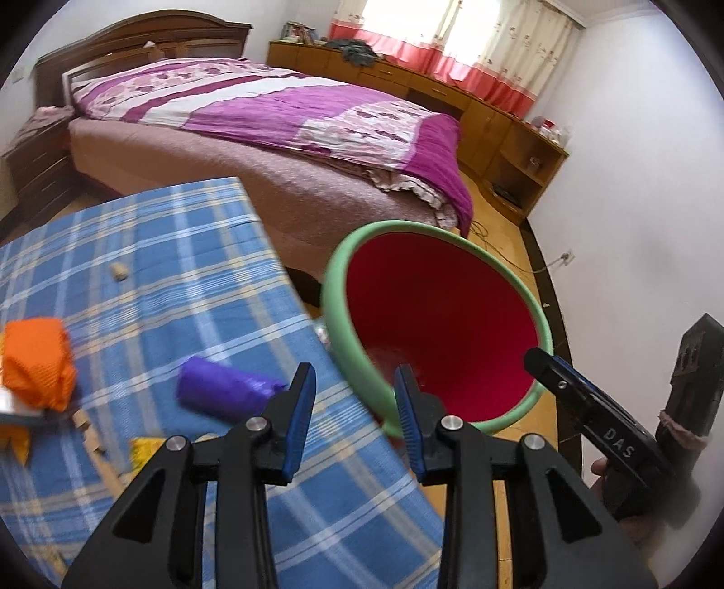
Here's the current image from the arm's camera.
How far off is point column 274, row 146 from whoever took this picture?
62.0cm
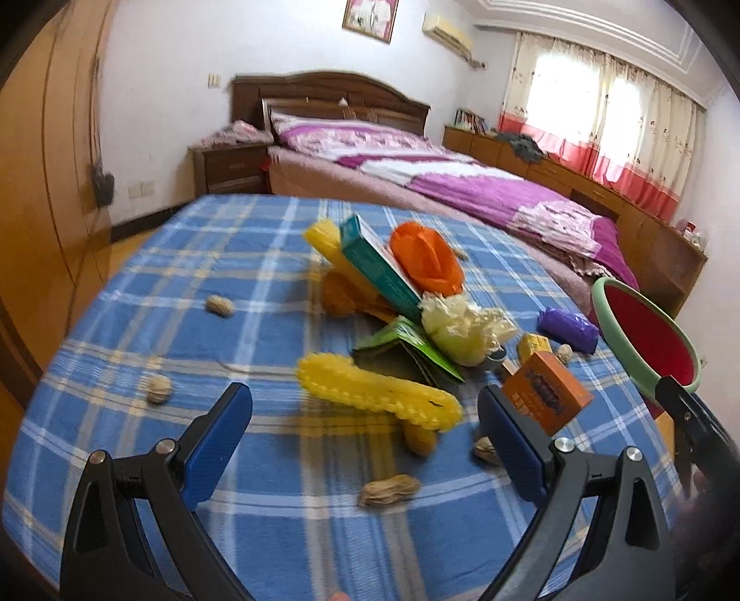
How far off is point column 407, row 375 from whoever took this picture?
18.9cm
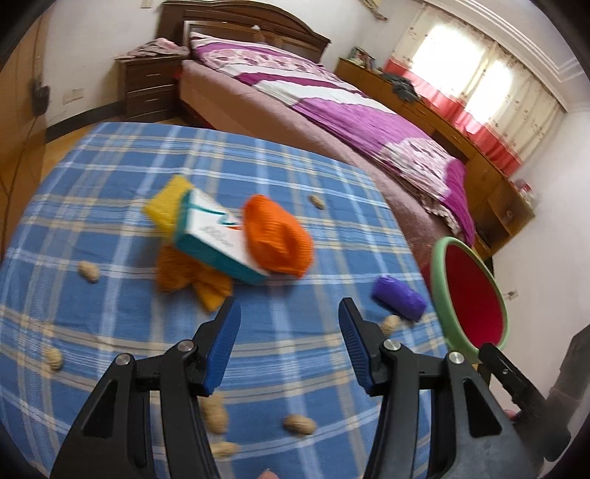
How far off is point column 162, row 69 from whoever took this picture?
97.2cm
